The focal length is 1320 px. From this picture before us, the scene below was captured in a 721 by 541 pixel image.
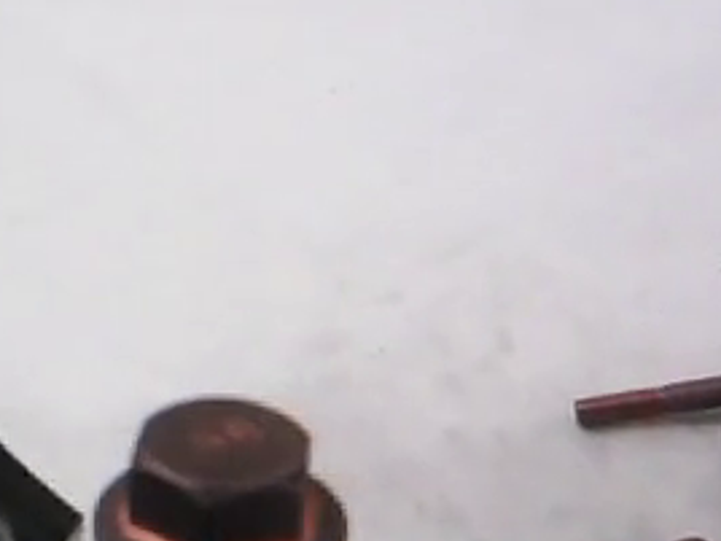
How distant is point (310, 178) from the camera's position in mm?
544

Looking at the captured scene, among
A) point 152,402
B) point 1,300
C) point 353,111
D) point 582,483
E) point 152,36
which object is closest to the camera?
point 582,483

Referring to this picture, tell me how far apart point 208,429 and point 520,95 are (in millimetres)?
478

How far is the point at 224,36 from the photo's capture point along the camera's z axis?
0.64 meters

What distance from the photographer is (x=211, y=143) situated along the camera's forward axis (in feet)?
1.88

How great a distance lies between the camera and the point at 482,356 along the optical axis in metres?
0.46

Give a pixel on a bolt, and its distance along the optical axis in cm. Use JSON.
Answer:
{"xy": [221, 501], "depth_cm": 9.8}

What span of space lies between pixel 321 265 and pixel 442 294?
50mm

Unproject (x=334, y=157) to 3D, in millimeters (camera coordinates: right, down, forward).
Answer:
(-11, -47, 553)

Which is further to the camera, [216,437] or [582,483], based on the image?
[582,483]

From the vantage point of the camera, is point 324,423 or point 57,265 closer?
point 324,423

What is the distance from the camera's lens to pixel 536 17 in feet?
2.00

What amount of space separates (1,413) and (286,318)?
0.11m

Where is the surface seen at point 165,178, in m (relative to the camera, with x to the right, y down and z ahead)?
(-0.083, -0.039, 0.557)

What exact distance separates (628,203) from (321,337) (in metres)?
0.13

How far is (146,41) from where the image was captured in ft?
2.11

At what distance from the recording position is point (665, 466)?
414 mm

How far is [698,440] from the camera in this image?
420 mm
